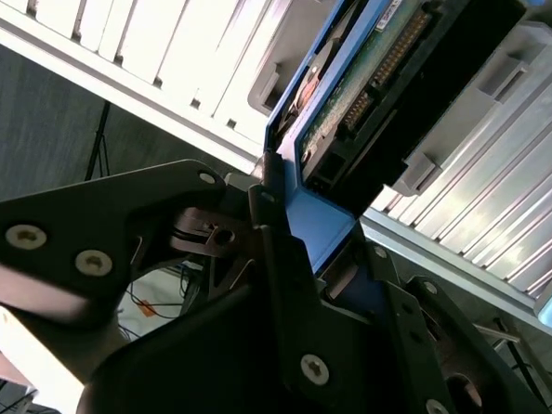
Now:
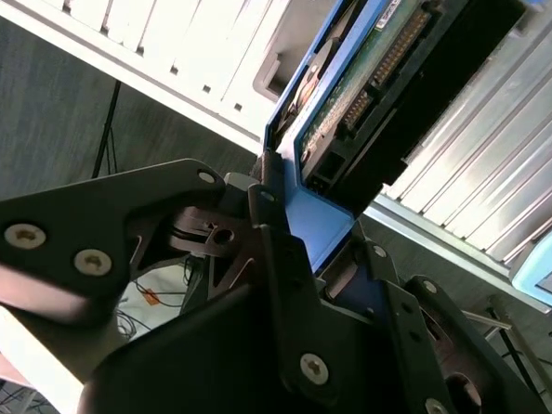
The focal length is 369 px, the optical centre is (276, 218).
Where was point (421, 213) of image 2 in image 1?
[437, 239]
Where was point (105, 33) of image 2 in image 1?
[77, 41]
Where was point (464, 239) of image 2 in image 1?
[484, 267]
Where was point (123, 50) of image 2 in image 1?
[98, 60]
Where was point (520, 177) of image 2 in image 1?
[550, 202]
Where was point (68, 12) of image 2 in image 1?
[33, 16]
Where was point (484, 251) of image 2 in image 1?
[506, 280]
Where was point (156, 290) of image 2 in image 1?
[152, 301]
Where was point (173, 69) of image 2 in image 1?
[156, 80]
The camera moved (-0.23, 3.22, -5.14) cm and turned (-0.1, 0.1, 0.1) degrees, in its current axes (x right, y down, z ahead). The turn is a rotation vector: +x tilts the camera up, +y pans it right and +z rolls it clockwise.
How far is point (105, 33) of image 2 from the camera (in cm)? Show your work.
In image 1: (77, 41)
Lens distortion: small
Corrected for the turn = (77, 41) rotated by (0.1, -0.1, -0.1) degrees = (76, 40)
Disparity in x = 76 - 105 = -29 px
Pixels from centre = 76 - 276 = -200 px
Depth = (focal length * move right - pixels from centre * move ahead) / disparity = (369 * (-0.23) - (-200) * (-5.14)) / (-29) = (-84.87 - 1028) / (-29) = -1112.87 / (-29) = 38.4 cm
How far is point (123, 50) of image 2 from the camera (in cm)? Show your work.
In image 1: (98, 60)
Lens distortion: small
Corrected for the turn = (98, 60) rotated by (0.1, -0.1, -0.1) degrees = (97, 59)
Disparity in x = 97 - 123 = -26 px
Pixels from centre = 97 - 276 = -179 px
Depth = (focal length * move right - pixels from centre * move ahead) / disparity = (369 * (-0.23) - (-179) * (-5.14)) / (-26) = (-84.87 - 920.06) / (-26) = -1004.93 / (-26) = 38.7 cm
